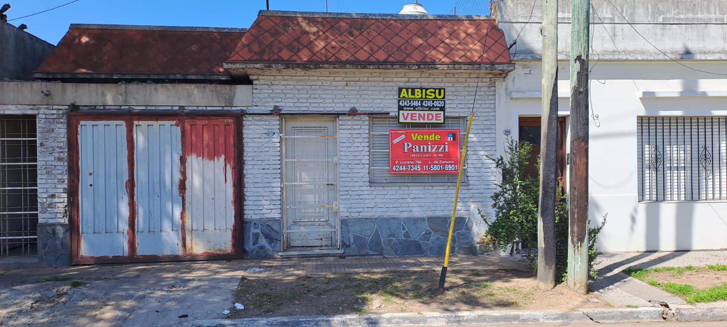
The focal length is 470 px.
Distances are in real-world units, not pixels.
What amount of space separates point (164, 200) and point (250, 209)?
1.42 m

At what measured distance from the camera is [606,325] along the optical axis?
5.29 meters

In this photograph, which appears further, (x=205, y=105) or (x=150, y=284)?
(x=205, y=105)

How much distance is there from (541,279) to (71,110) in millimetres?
7737

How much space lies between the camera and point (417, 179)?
855cm

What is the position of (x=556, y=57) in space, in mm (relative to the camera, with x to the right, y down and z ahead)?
(2480, -1364, 6062)

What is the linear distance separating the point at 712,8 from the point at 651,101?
7.35ft

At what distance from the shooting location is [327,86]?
829 cm

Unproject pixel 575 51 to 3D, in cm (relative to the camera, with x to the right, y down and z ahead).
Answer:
(269, -142, 599)

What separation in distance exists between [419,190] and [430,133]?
105 centimetres

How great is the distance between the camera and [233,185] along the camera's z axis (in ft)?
26.5

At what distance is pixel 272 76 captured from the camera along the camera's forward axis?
8.17 metres

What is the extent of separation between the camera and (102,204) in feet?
25.8

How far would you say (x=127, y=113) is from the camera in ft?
25.8

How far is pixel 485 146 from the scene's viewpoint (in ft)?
27.9

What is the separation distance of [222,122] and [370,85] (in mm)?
2645

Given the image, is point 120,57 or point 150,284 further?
point 120,57

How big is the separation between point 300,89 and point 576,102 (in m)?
4.45

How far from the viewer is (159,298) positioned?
19.5ft

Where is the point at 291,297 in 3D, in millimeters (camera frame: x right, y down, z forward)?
(-910, 1690, 5957)
